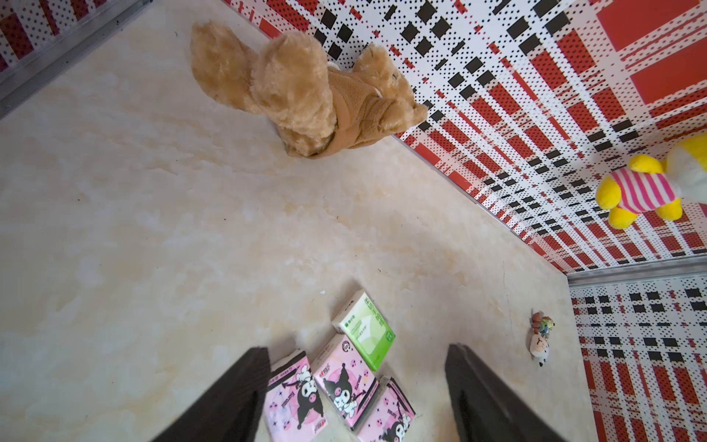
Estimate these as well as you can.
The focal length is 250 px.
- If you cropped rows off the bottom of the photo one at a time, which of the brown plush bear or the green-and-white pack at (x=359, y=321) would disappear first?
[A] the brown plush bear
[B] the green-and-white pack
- B
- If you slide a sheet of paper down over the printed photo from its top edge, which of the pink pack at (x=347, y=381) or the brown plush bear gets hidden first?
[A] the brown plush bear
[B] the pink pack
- A
